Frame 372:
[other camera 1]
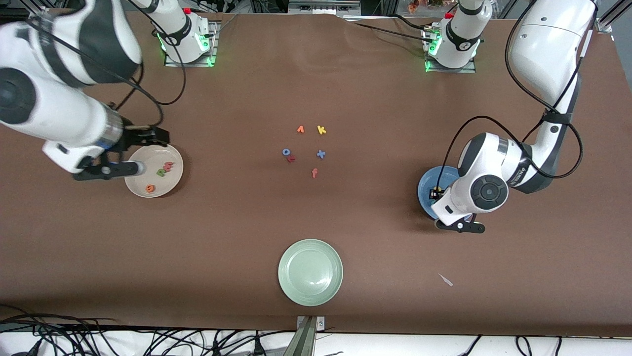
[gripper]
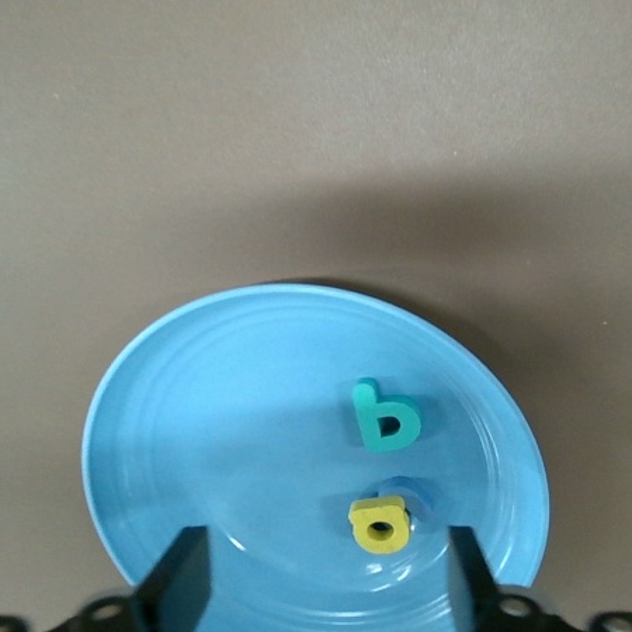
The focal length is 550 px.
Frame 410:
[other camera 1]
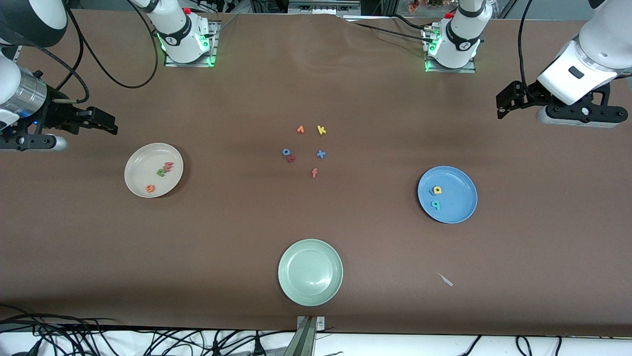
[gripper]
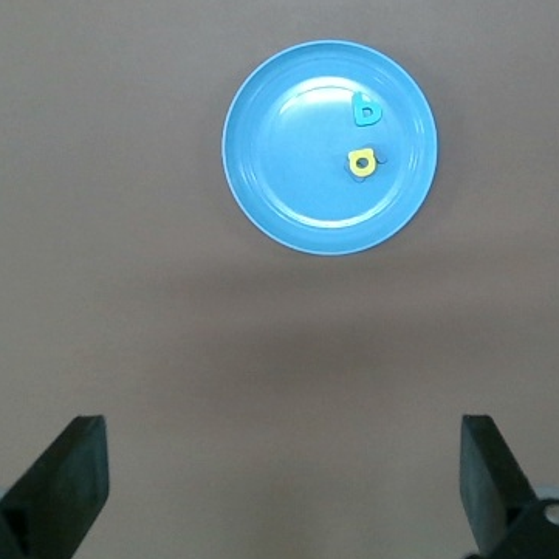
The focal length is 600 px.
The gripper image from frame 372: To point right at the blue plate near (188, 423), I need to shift 2.6 inches left and 0.8 inches up.
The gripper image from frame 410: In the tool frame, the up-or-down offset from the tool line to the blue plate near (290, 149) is 3.0 inches up.
